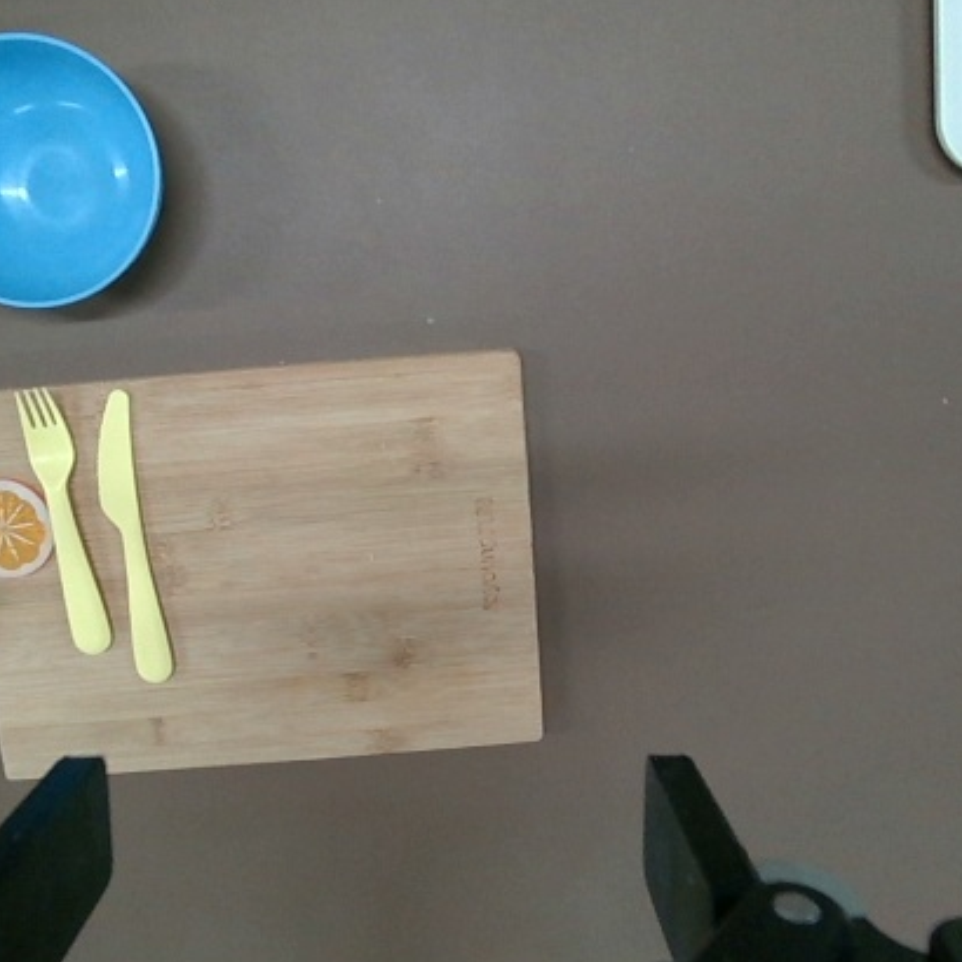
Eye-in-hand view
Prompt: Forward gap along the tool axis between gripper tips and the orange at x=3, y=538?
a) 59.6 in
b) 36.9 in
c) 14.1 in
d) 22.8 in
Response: c

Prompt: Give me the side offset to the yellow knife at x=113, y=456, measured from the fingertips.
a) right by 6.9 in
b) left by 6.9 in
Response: b

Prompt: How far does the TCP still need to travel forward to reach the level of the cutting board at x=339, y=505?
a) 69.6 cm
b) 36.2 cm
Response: b

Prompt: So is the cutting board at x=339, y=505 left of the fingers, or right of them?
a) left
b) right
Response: a

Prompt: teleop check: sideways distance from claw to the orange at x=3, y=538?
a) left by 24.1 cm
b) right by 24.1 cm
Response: a

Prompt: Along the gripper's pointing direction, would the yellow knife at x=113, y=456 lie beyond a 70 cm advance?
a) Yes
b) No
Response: b

